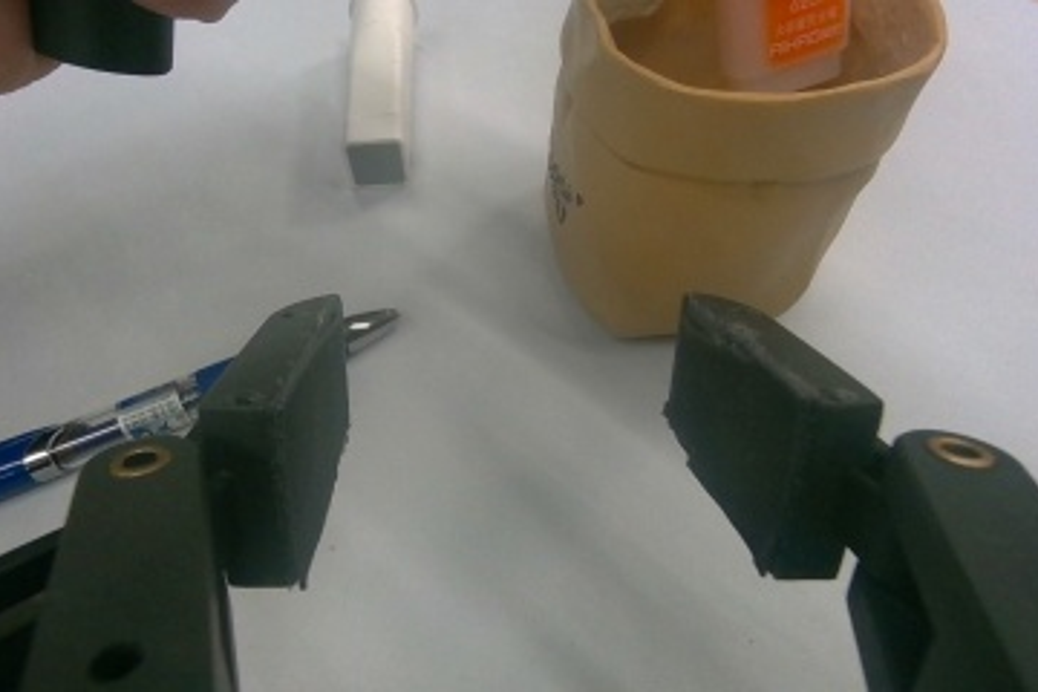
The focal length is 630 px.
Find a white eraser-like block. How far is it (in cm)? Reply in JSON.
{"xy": [370, 134], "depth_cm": 19.3}
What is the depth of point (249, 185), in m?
0.212
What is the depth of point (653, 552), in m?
0.137
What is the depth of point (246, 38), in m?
0.266
